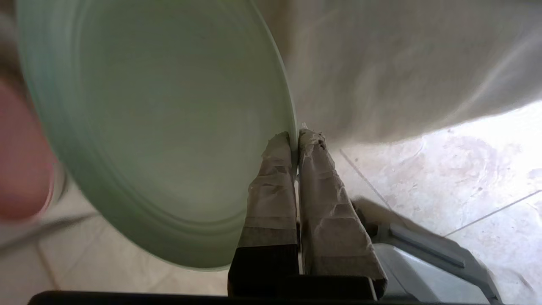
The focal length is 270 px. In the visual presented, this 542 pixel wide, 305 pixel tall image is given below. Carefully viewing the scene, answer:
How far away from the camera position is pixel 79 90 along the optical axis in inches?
7.55

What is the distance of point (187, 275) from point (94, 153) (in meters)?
0.962

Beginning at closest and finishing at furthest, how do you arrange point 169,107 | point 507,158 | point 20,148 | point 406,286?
point 169,107 → point 20,148 → point 406,286 → point 507,158

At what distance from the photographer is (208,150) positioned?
7.64 inches

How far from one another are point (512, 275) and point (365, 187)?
357mm

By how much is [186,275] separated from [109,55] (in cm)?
101.3

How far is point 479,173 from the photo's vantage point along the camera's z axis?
0.565m

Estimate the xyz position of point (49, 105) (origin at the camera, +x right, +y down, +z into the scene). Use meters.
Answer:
(-0.154, -0.033, 0.184)

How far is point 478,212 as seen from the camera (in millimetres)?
584

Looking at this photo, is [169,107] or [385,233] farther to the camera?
[385,233]

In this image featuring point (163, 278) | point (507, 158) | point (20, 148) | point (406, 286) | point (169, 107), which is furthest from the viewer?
point (163, 278)

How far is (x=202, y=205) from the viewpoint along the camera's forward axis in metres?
0.203

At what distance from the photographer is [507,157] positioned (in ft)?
1.773

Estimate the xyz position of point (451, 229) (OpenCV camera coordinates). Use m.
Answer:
(0.405, 0.174, 0.613)

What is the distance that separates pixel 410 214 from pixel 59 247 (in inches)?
63.73

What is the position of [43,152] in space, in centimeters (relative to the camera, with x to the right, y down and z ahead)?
(-25.9, 0.0, 30.1)

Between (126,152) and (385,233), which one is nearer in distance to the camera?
(126,152)

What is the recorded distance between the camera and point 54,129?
18.7cm

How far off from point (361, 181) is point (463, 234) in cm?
24.8

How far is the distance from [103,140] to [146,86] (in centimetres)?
5.5

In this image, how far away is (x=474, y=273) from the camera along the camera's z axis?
420 mm

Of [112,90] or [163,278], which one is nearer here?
[112,90]

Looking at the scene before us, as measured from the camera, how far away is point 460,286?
0.403 meters
